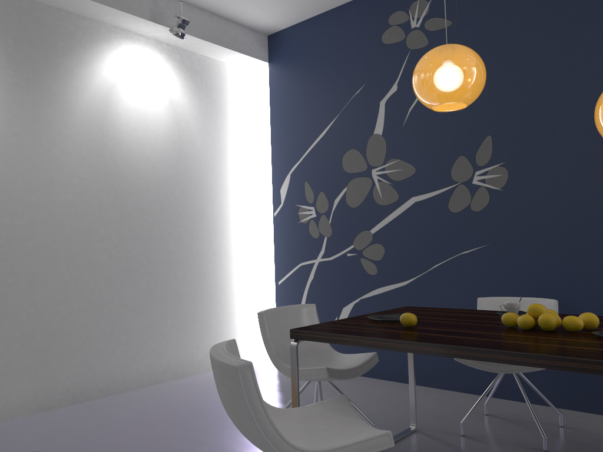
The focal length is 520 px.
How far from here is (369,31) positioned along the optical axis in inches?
188

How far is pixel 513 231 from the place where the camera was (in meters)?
3.89

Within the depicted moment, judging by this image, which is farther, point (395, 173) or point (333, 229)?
point (333, 229)

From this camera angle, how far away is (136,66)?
15.6 feet

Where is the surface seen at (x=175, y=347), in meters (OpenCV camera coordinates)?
(-1.18, 1.14, 4.90)

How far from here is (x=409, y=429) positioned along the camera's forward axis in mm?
3287

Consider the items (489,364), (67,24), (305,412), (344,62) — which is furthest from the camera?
(344,62)

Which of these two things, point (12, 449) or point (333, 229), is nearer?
point (12, 449)

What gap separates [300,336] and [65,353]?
2.52 m

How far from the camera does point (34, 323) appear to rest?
13.0 ft

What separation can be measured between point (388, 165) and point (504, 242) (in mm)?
1217

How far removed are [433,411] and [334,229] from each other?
6.35ft

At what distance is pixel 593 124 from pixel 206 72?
3.59 meters

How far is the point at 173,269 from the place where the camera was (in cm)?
493

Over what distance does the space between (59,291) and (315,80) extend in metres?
3.03

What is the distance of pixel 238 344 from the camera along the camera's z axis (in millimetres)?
5482

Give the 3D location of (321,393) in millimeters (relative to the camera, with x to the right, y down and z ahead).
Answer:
(117, 992, 3093)

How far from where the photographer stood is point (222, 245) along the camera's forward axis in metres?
5.39

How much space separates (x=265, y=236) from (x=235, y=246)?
460 millimetres

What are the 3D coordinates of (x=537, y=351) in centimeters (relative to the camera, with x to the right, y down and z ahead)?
(83, 44, 184)

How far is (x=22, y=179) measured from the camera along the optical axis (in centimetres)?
396

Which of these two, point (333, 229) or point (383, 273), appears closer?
point (383, 273)

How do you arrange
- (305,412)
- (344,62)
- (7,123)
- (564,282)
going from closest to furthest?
1. (305,412)
2. (564,282)
3. (7,123)
4. (344,62)
